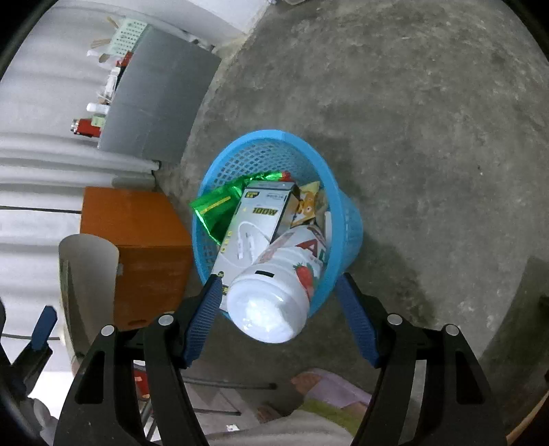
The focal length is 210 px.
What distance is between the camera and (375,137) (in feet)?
0.817

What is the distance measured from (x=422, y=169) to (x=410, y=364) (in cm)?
24.1

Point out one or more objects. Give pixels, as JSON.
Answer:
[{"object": "blue mesh basket", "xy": [348, 220]}, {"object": "white strawberry drink bottle", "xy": [275, 302]}, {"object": "green foil wrapper", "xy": [220, 206]}, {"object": "white cable box", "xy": [256, 220]}]

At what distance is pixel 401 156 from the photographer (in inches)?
9.03

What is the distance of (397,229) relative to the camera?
234 mm

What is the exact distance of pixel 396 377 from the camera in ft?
0.146

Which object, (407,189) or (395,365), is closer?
(395,365)

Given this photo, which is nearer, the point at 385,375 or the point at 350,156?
the point at 385,375

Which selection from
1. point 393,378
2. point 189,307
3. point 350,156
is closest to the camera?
point 393,378

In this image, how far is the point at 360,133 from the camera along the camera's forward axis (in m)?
0.263

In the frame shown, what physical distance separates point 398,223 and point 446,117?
6.34 inches

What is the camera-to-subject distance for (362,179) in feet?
0.862

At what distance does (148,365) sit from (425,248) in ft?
0.895

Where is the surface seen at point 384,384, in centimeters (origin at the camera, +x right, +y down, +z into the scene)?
(3.0, 4.6, 4.3)

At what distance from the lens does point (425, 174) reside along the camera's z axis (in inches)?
8.29

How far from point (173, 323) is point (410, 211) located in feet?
0.851

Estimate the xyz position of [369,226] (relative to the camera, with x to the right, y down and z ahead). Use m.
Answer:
(0.115, 0.001, 0.257)

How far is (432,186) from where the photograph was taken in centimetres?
20.6
